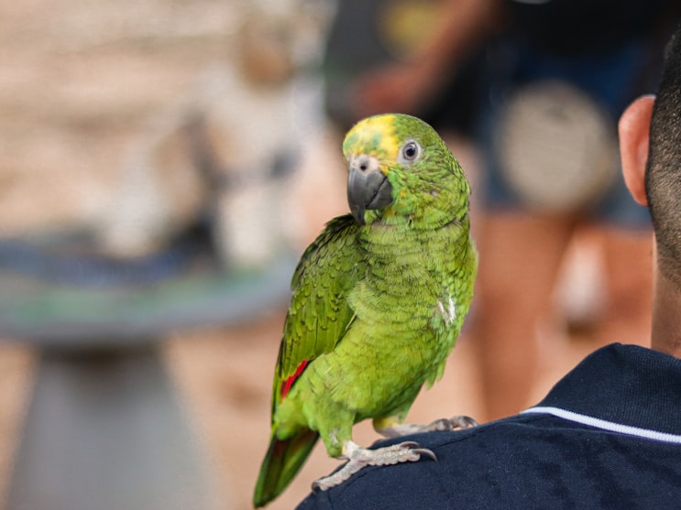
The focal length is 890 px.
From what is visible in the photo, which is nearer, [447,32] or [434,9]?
[447,32]

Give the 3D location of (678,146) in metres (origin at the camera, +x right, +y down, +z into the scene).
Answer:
(0.33, -0.11, 0.85)

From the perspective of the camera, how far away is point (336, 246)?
1234 millimetres

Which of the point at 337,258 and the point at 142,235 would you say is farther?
the point at 142,235

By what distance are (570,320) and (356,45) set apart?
3.17 m

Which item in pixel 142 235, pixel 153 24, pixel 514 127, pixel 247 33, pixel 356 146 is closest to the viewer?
pixel 356 146

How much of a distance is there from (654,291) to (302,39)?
8.68ft

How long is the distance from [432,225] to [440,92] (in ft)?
4.23

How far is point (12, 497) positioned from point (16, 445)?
178 mm

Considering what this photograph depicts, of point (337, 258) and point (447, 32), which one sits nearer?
point (337, 258)

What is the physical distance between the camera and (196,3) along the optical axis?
18.5 feet

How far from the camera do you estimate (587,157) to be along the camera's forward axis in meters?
2.17

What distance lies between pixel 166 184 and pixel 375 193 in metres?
2.02

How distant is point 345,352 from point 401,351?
0.28ft

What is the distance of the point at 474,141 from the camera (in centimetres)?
248

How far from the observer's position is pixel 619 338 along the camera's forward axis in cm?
290

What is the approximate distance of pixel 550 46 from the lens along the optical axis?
2161 millimetres

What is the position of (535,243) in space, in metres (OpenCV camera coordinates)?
(0.52, -0.03, 2.35)

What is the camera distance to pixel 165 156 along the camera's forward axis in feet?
10.4

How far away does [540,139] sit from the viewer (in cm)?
220

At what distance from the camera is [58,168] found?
5.51 meters

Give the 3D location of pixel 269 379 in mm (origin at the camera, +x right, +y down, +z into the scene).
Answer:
(-300, 532, 3820)

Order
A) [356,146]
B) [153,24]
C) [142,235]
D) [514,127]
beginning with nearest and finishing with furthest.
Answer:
[356,146]
[514,127]
[142,235]
[153,24]
